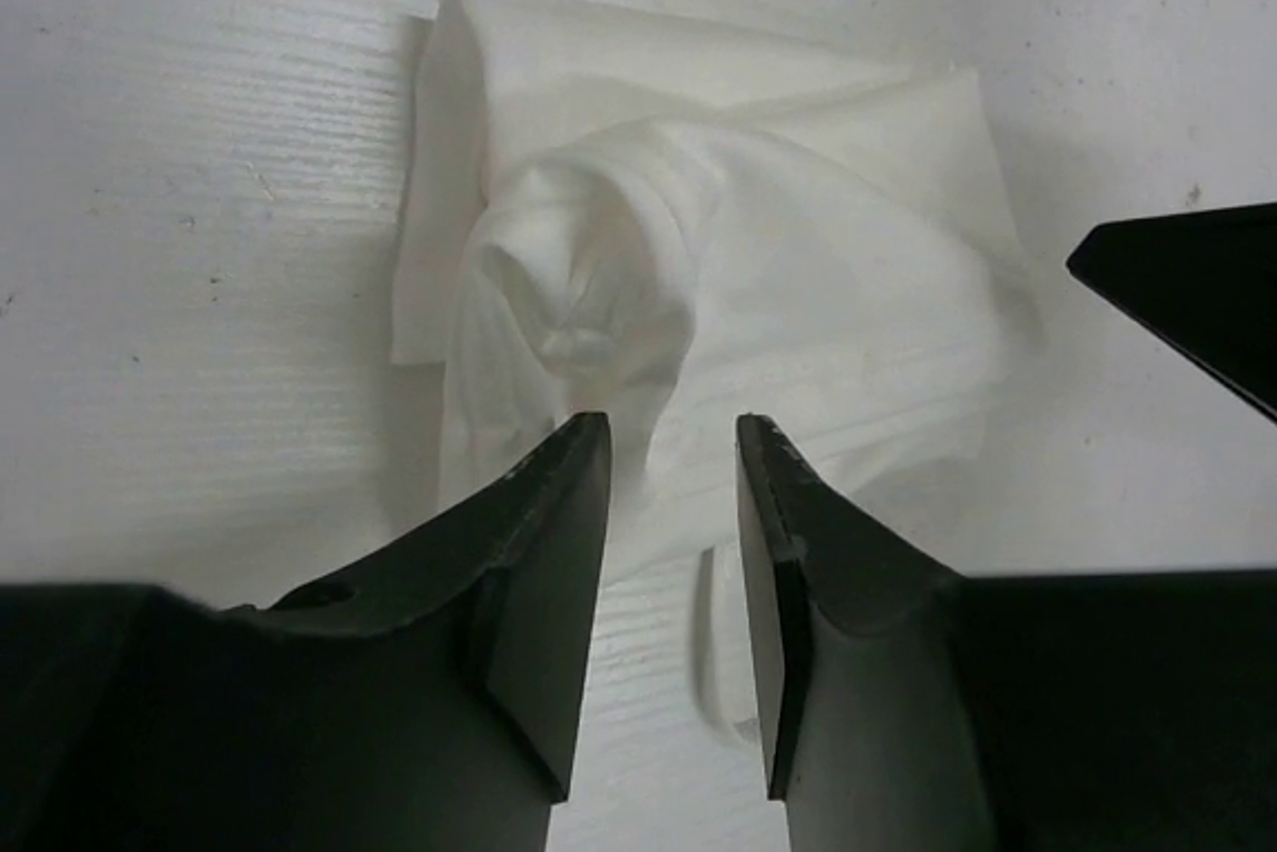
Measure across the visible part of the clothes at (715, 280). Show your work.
Real span ≈ 13.0 cm
Endpoints: (672, 559), (754, 30)
Apparent span = √((754 - 672)² + (559 - 30)²) = 535 px
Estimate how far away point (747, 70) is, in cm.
21.6
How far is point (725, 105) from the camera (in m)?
0.211
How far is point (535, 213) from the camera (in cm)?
15.2
